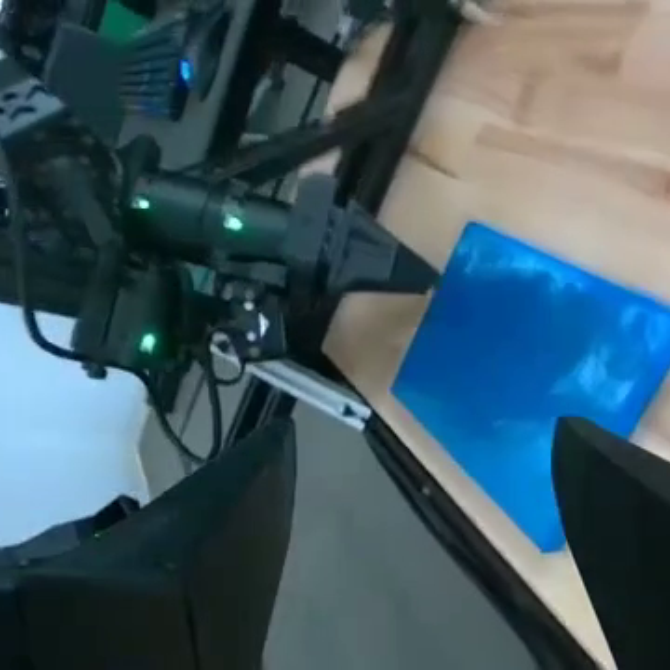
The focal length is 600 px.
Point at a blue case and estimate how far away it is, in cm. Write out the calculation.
Location: (546, 345)
Edges: (478, 480), (583, 270)
Span in pixels = √((583 - 478)² + (480 - 270)²) = 235 px
Real span ≈ 13.9 cm
Depth = focal length × real span / span in pixels = 600 × 13.9 / 235 = 35.5 cm
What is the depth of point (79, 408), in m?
3.194
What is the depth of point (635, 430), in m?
0.299
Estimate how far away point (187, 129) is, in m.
0.878
